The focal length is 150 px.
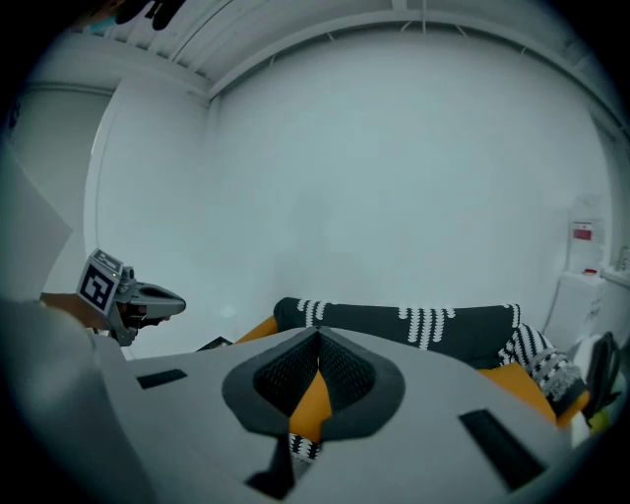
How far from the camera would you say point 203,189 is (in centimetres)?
118.9

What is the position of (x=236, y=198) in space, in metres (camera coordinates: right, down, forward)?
(-0.650, -0.437, 1.048)

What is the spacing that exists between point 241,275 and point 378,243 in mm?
1044

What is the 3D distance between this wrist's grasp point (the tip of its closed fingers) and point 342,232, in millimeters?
712

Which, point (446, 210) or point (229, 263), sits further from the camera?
point (229, 263)

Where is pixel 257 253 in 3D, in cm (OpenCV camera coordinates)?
(-44.6, 0.0, 103.0)

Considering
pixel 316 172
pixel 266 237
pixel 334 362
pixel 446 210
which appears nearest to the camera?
pixel 334 362

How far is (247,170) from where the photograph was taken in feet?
3.200

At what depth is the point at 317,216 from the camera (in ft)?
2.707

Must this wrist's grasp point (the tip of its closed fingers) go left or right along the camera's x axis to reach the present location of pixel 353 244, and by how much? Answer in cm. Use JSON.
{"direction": "right", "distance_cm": 19.3}

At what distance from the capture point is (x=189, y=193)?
1.040 metres

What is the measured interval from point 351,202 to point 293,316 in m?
0.754

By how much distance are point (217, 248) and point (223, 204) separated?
0.419 m

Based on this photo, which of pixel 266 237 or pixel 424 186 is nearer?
pixel 424 186

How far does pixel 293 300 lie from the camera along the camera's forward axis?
3.061ft

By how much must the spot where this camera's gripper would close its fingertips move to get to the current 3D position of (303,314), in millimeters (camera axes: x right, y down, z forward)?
(-85, 320, 756)

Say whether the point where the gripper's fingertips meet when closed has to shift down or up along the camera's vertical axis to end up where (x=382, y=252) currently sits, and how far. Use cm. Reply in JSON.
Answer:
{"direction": "up", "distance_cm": 5.8}

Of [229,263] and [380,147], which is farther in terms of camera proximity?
[229,263]

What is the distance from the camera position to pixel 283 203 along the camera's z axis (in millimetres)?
896

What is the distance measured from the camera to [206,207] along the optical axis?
1.215m

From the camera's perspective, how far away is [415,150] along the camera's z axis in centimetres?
57.3

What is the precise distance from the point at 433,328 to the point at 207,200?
6.567ft

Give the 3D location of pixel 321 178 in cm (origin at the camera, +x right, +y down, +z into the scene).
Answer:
(1.5, -42.2, 78.2)

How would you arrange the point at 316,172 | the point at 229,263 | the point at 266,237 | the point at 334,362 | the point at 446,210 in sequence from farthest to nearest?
the point at 229,263 > the point at 266,237 > the point at 316,172 > the point at 446,210 > the point at 334,362

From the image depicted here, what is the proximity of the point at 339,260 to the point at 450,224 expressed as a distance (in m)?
0.602

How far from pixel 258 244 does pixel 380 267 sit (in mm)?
815

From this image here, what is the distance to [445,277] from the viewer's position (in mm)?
610
